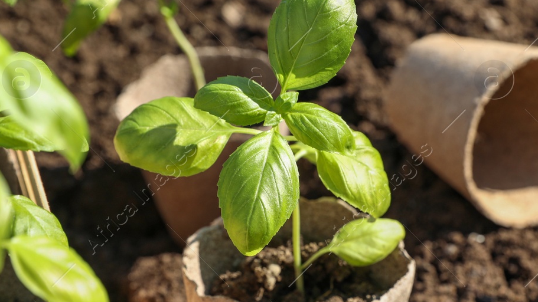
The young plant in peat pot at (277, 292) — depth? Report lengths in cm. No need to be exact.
approx. 37 cm
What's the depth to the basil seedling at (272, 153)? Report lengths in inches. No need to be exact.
approx. 12 in
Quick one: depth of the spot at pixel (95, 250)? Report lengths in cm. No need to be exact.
approx. 50 cm
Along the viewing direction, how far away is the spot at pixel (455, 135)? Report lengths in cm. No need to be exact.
approx. 46 cm
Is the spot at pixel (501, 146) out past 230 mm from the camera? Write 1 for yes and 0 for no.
1
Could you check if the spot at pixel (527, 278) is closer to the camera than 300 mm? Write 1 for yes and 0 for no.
0
